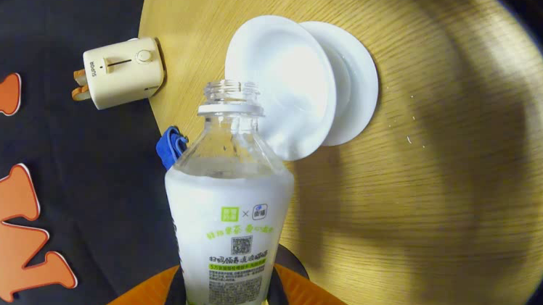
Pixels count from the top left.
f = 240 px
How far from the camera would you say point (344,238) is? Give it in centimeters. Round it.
20 cm
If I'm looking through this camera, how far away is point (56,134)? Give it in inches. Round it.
15 in
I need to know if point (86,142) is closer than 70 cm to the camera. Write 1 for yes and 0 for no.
1
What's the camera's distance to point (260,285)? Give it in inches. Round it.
4 in
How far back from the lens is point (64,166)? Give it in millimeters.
384 mm
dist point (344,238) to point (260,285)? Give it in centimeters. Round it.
12 cm
